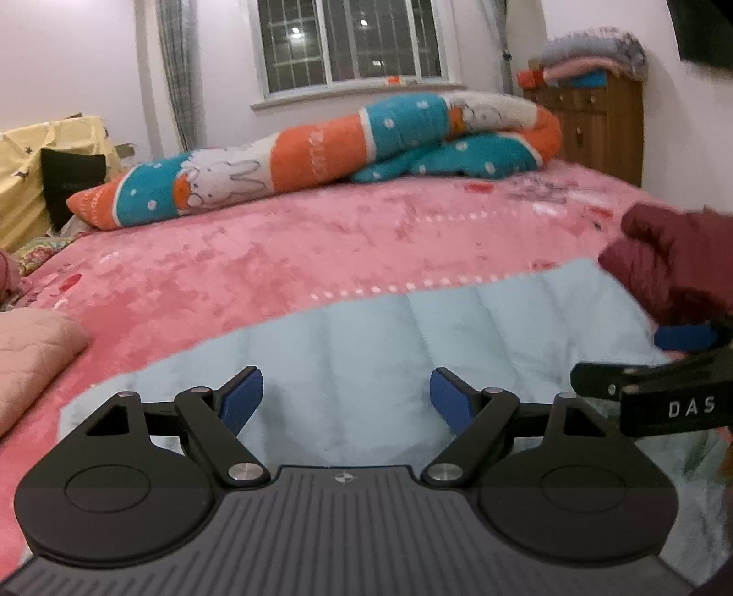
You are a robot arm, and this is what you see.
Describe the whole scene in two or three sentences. A black gripper reaches toward a pale blue padded quilt lying on a bed with a patterned cover. A long rolled-up blanket with cartoon rabbits lies across the far side of the bed. Behind it are a curtained window with bars and a wooden cabinet with folded textiles on top.
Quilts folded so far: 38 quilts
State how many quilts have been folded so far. 38 quilts
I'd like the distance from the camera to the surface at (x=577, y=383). 13.5 centimeters.
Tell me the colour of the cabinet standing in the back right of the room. The cabinet is brown.
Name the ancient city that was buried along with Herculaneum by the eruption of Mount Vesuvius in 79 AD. Pompeii
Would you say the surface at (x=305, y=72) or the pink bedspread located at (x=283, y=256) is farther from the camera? The surface at (x=305, y=72).
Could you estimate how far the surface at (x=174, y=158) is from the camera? 82.5 centimeters.
